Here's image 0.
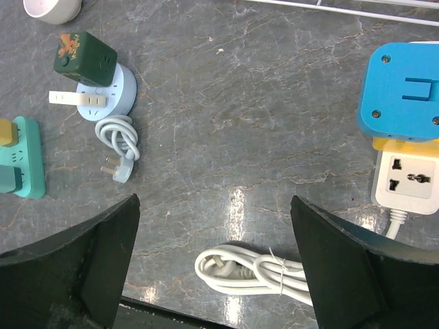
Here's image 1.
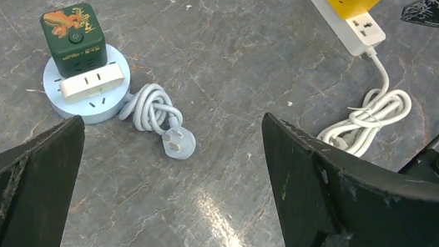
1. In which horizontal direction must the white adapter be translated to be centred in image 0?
left
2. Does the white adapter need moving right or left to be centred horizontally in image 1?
right
